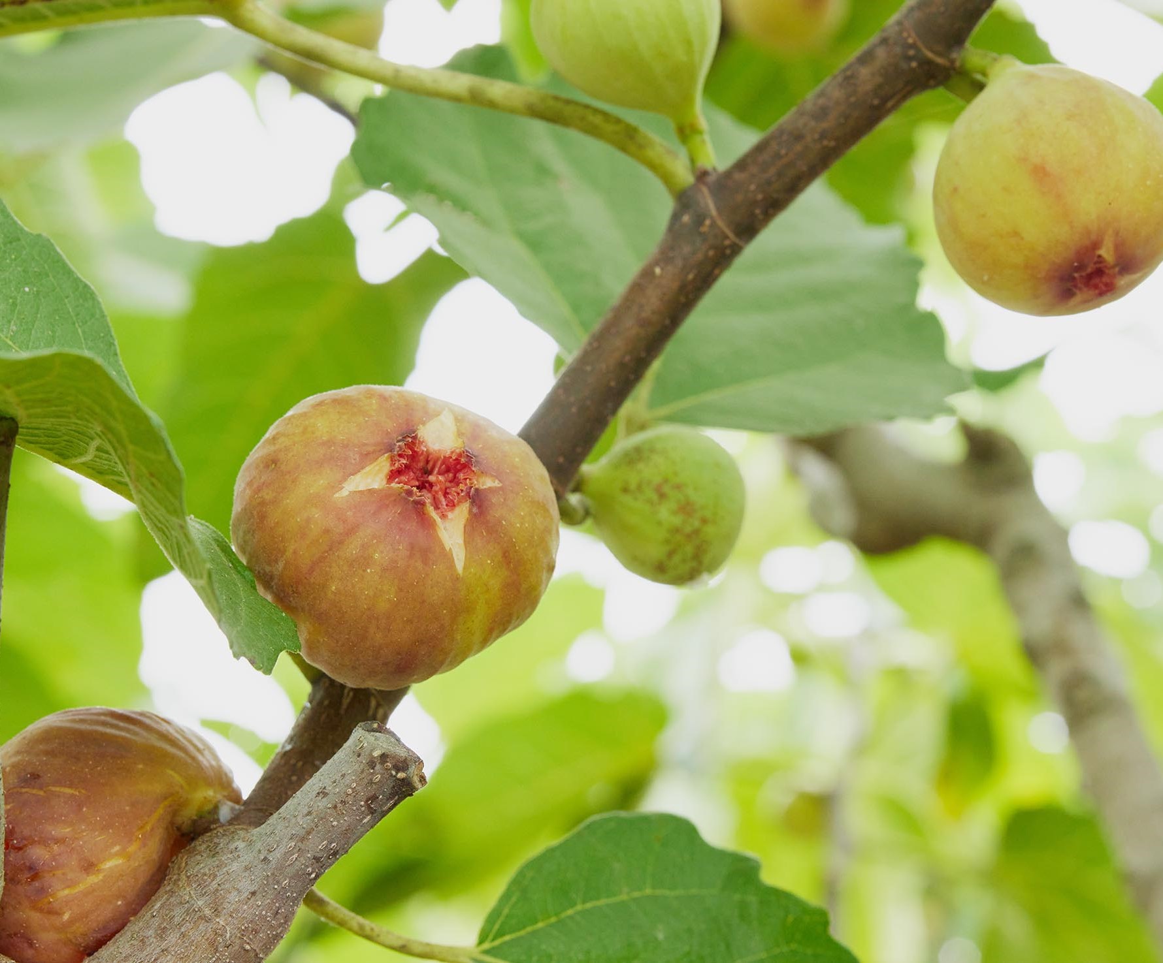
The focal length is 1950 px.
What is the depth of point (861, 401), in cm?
42.5
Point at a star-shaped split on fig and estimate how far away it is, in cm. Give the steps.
Position in the image: (429, 478)
Edges: (393, 447), (469, 511)
Apparent size = √((469 − 393)² + (511 − 447)²) = 99 px
Actual size ≈ 1.5 cm
Distance = focal length × actual size ÷ apparent size = 1950 × 1.5 ÷ 99 = 29.5 cm
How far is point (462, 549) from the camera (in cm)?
28.7
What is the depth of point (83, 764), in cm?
29.0
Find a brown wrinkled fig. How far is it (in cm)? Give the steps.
Position in the image: (396, 531)
Edges: (235, 487), (549, 575)
Apparent size = √((549 − 235)² + (575 − 487)²) = 326 px
Actual size ≈ 4.8 cm
Distance = focal length × actual size ÷ apparent size = 1950 × 4.8 ÷ 326 = 28.7 cm
